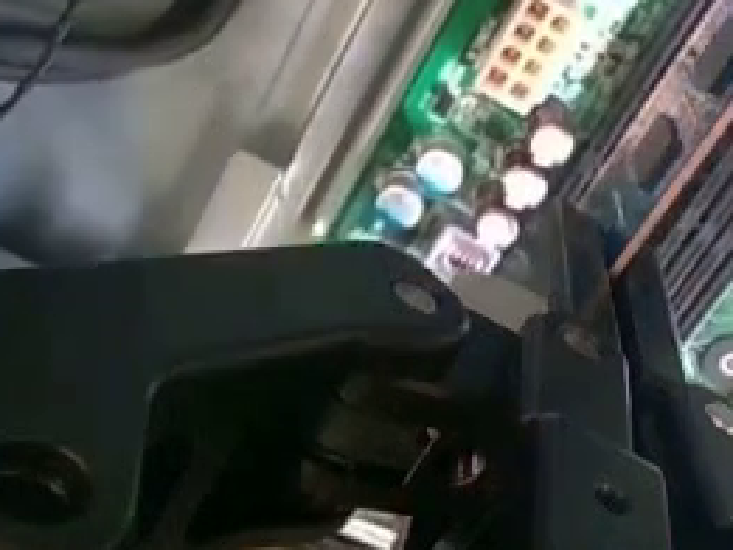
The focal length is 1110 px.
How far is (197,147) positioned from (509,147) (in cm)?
6.2

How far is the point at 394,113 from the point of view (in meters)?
0.196

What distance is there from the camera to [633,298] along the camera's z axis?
139 mm

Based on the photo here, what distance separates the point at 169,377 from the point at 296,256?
0.087 ft

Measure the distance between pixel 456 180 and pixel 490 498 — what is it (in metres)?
0.097

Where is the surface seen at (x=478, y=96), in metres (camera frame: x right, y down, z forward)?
(0.019, -0.030, 0.189)

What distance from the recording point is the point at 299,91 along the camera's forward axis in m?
0.209

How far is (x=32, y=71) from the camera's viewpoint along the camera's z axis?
0.184 m

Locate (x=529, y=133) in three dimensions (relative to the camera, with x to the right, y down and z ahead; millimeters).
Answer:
(27, -24, 184)

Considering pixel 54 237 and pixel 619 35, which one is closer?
pixel 619 35

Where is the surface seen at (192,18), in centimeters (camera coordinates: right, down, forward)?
(-2.9, -4.4, 20.1)

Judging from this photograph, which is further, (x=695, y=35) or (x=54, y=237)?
(x=54, y=237)

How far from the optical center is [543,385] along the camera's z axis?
112mm

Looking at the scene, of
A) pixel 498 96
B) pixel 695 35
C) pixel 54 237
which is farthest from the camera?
pixel 54 237

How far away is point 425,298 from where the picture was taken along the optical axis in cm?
11.4

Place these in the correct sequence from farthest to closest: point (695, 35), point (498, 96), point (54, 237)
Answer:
point (54, 237)
point (498, 96)
point (695, 35)

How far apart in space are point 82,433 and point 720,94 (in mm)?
110

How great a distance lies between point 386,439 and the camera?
0.357ft

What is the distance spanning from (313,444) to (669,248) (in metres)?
0.106

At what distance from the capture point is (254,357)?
0.305 feet

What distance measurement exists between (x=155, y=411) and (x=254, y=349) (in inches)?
0.44

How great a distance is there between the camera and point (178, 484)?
9.6cm
